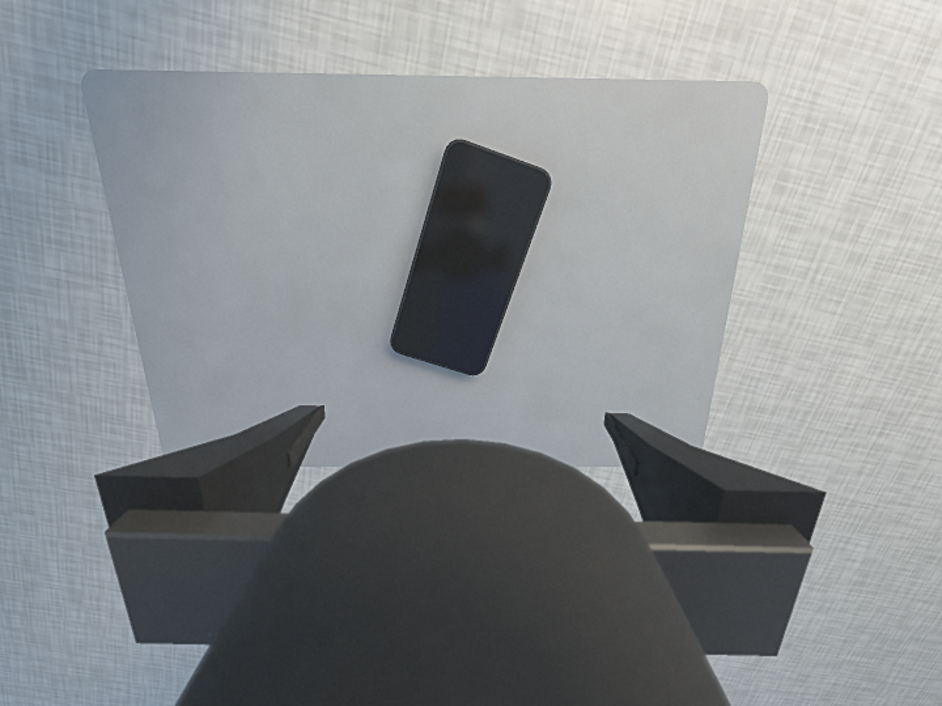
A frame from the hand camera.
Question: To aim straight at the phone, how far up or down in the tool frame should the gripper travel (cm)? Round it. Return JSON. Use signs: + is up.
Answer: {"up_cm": 2}

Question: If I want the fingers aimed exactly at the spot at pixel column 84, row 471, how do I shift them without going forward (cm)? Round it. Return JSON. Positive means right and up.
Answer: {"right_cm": -29, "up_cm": -14}

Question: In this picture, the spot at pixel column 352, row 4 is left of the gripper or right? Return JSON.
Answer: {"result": "left"}

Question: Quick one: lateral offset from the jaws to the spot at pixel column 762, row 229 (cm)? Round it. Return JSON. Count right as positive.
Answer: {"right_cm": 19}

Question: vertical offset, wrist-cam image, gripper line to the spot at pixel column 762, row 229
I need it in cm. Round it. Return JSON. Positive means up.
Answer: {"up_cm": 4}

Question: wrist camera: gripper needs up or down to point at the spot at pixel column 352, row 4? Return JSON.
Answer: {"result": "up"}

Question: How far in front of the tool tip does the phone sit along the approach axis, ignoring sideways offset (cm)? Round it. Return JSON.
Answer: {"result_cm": 18}

